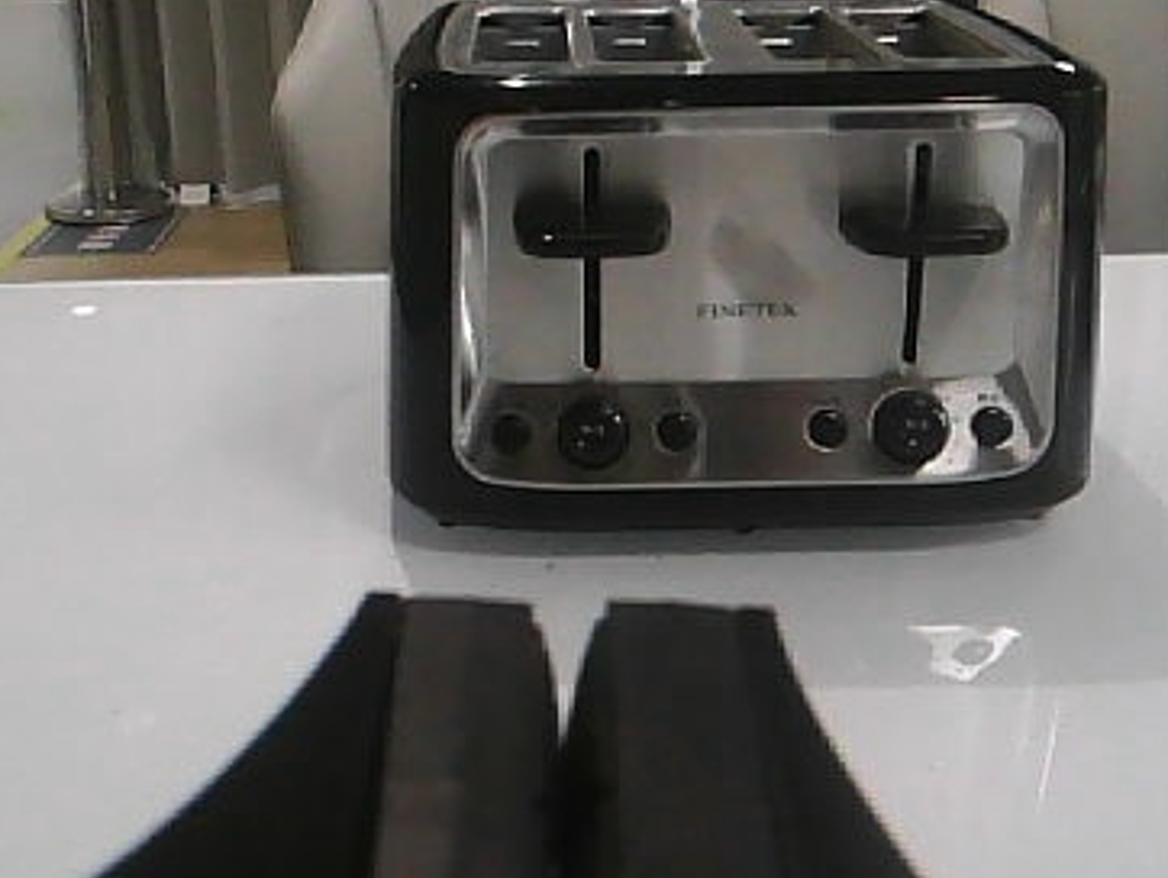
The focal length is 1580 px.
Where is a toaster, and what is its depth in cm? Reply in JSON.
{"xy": [743, 263], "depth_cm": 56.4}
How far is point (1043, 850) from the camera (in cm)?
42.3
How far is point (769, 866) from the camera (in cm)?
8.5
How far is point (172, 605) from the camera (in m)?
0.555
